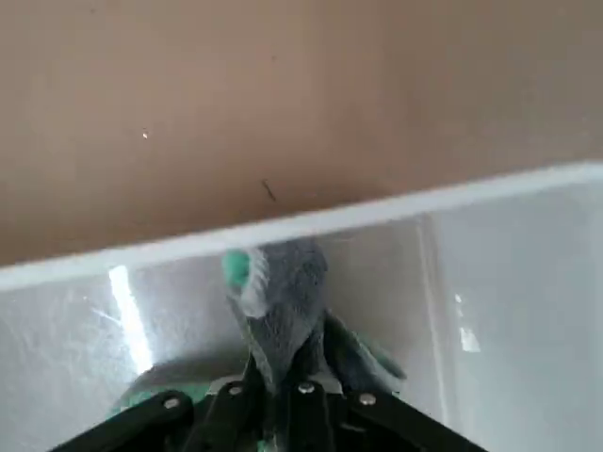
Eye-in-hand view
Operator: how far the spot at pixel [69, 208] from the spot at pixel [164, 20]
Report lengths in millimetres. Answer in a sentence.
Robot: The spot at pixel [69, 208] and the spot at pixel [164, 20] are 95 millimetres apart.
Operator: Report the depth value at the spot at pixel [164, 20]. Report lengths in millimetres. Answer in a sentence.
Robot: The estimated depth of the spot at pixel [164, 20] from the camera is 159 millimetres.
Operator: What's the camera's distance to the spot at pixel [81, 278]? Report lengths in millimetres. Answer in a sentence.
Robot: The spot at pixel [81, 278] is at a depth of 168 millimetres.
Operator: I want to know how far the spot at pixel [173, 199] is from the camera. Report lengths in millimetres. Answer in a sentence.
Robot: Relative to the camera, the spot at pixel [173, 199] sits at a depth of 168 millimetres.
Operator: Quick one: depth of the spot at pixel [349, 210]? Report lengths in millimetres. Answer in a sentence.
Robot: In this image, the depth of the spot at pixel [349, 210] is roughly 173 millimetres.
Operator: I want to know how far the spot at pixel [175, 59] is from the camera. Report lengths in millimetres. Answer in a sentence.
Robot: In camera coordinates, the spot at pixel [175, 59] has a depth of 161 millimetres.
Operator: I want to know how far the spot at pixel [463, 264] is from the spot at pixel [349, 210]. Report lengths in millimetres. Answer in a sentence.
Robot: The vector from the spot at pixel [463, 264] to the spot at pixel [349, 210] has a length of 63 millimetres.
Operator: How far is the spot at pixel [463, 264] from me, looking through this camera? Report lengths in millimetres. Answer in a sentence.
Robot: The estimated depth of the spot at pixel [463, 264] from the camera is 179 millimetres.
